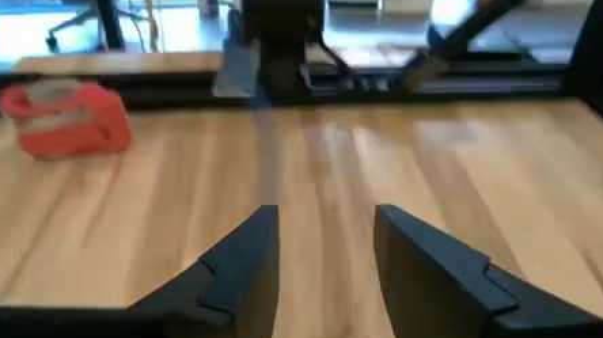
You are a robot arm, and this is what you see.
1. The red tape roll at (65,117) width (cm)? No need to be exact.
11
